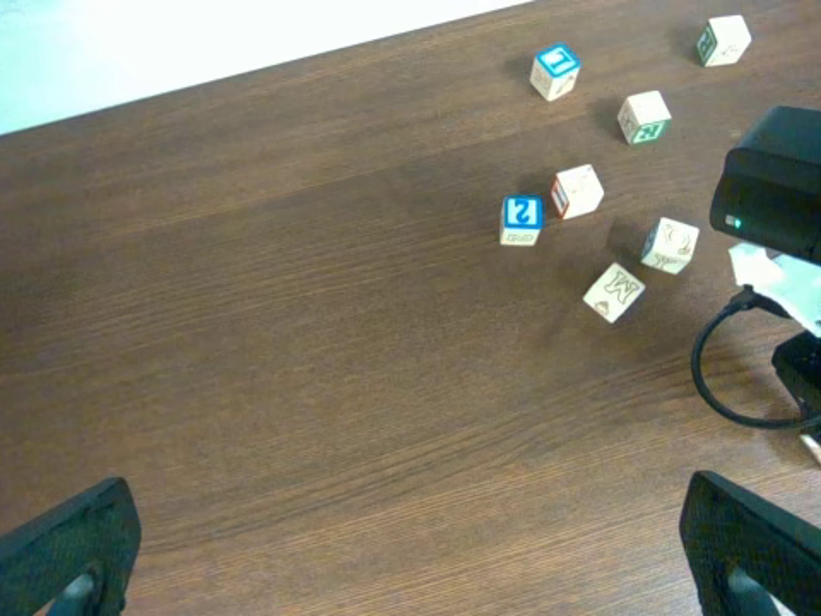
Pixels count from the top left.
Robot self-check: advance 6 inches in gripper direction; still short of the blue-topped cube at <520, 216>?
yes
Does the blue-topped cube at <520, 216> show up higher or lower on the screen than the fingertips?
higher
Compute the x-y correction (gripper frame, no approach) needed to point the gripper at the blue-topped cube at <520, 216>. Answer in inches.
3 to the right, then 2 down
